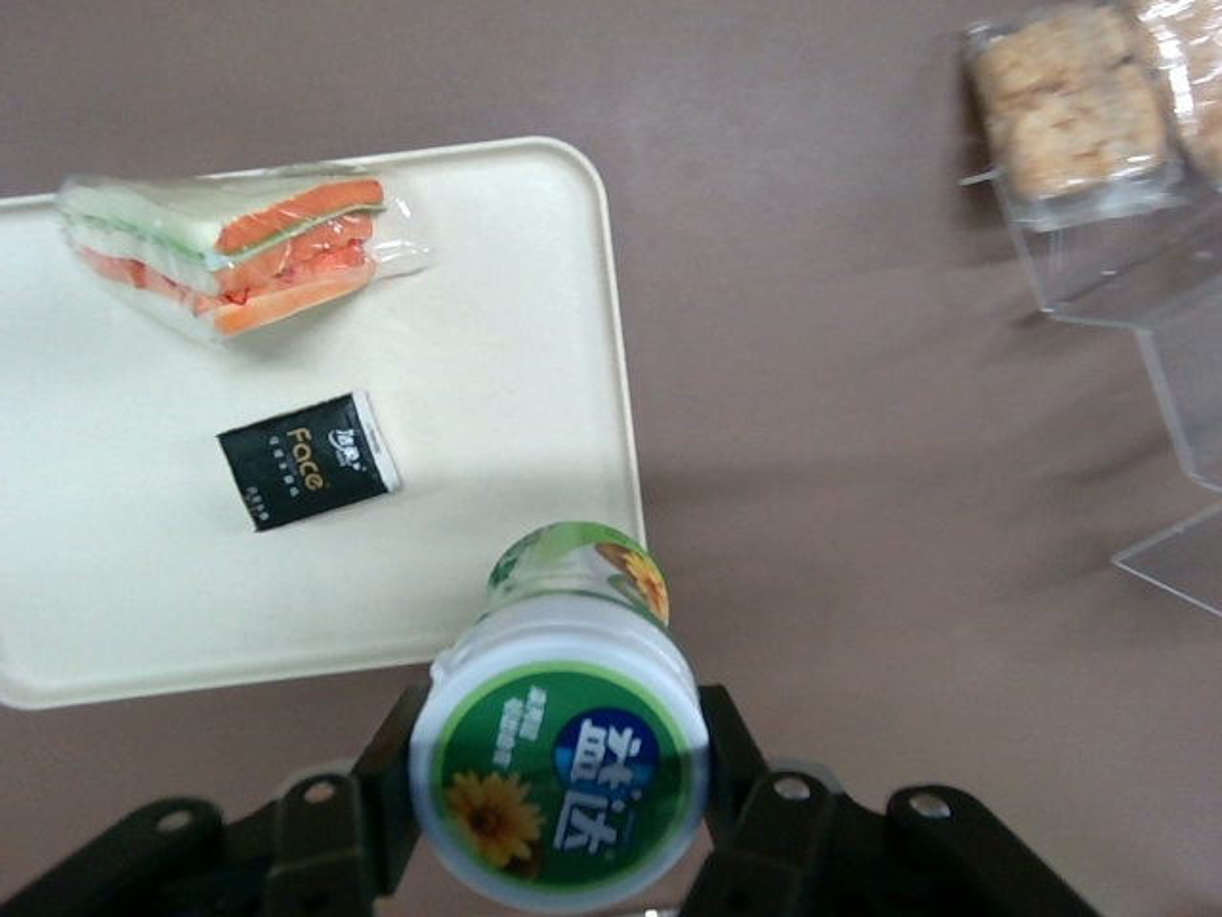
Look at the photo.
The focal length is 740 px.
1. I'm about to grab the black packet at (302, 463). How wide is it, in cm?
5cm
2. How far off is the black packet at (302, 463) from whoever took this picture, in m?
0.37m
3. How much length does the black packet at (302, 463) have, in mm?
74mm
